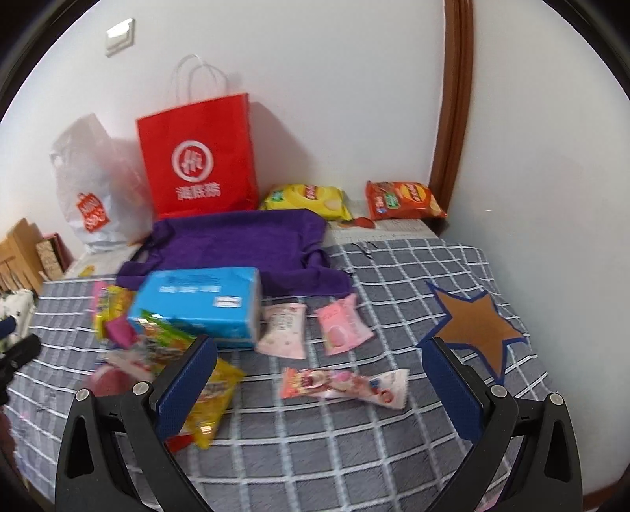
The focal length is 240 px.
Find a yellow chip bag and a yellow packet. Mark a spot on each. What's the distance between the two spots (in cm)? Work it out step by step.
Yellow chip bag: at (310, 201), depth ≈ 49.6 cm
Yellow packet: at (214, 398), depth ≈ 17.6 cm
Offset in the image plane ≈ 26.4 cm
Depth offset = 49.6 - 17.6 = 32.0 cm
Total distance = sqrt(offset in the image plane^2 + depth offset^2) = sqrt(26.4^2 + 32.0^2) = 41.5 cm
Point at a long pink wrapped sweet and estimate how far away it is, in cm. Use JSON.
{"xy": [347, 386], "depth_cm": 20.7}
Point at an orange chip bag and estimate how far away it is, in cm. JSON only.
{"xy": [405, 201], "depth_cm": 52.4}
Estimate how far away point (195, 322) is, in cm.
22.0
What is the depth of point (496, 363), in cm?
22.2
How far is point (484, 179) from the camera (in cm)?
42.3
